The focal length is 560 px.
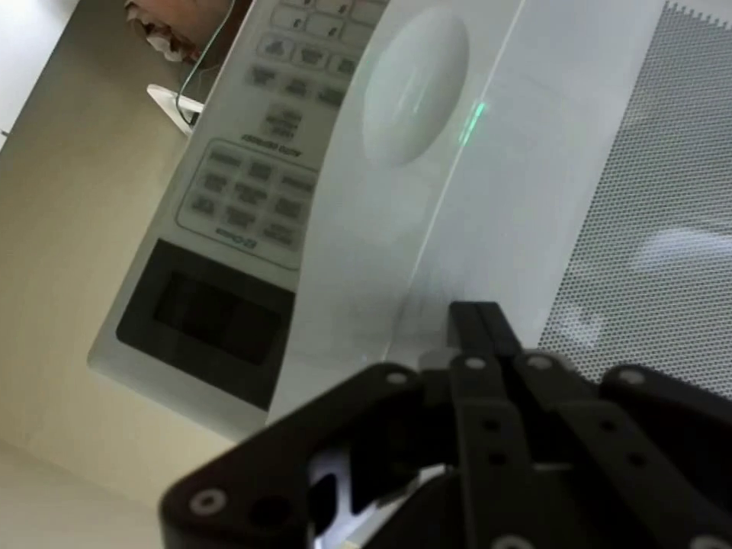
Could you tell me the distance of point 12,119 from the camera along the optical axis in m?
2.174

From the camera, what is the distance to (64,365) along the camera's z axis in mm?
2230

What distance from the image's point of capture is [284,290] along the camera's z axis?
240mm

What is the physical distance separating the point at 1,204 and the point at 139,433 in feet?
3.483

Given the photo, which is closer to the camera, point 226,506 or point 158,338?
point 226,506

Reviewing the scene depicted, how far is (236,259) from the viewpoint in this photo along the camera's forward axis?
0.248m

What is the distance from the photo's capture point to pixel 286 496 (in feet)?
0.287

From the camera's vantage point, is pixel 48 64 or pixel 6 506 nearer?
pixel 6 506

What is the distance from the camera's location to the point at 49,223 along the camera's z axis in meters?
2.234

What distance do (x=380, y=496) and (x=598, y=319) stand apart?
13.2 cm

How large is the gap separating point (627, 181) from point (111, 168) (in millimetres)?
2332

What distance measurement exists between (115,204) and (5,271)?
50.9 cm

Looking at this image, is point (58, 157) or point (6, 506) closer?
point (6, 506)

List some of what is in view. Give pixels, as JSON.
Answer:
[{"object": "door", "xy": [512, 176]}]

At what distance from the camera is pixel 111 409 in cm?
223.2

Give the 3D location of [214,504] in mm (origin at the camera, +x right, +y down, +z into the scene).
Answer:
(-23, 34, 84)

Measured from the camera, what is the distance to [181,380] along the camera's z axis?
0.796ft

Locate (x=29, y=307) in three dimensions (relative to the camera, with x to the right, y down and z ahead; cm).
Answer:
(-133.4, 13.2, 223.3)
